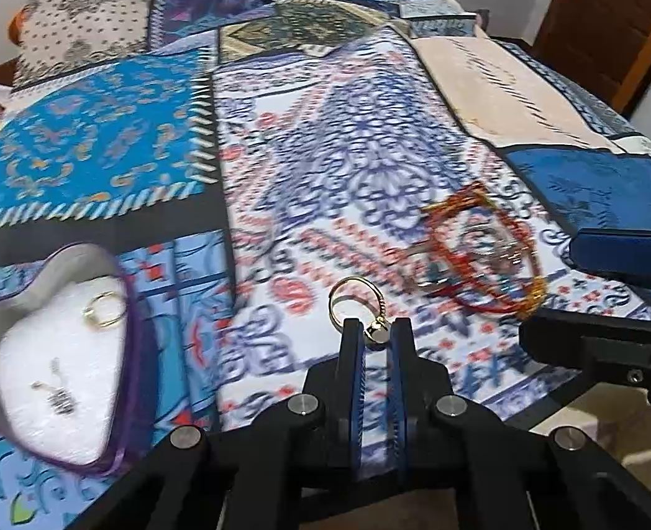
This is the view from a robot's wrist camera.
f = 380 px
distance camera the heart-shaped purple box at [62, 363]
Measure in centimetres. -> about 13.0 centimeters
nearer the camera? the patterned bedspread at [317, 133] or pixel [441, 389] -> pixel [441, 389]
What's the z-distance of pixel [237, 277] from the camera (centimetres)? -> about 18.1 centimeters
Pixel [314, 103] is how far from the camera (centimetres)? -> about 24.1 centimeters
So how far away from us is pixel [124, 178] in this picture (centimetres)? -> about 21.6 centimeters
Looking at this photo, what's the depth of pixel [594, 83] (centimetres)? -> about 138.5 centimeters
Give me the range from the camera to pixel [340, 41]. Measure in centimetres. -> about 38.6 centimeters
